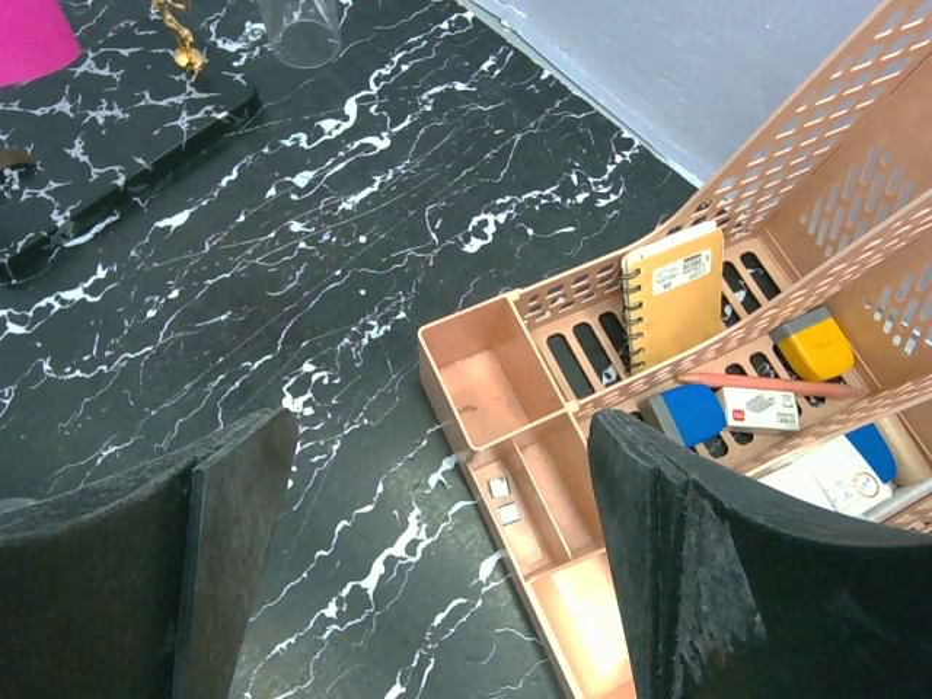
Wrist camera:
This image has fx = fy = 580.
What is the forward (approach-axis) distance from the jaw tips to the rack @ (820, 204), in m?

About 0.267m along the axis.

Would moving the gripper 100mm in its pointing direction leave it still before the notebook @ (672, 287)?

Yep.

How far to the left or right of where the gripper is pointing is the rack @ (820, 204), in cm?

Maybe 27.5cm right.

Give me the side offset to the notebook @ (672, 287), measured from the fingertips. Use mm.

Around 155mm right.

